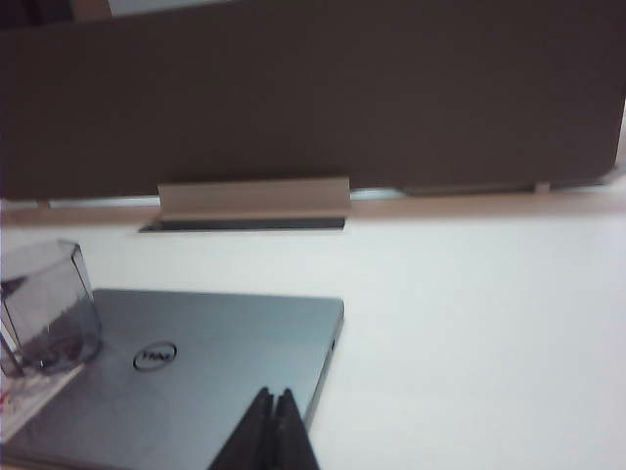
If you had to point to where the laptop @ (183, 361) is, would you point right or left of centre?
left
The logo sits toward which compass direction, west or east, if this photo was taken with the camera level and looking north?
west
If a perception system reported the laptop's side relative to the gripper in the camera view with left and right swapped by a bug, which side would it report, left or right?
right
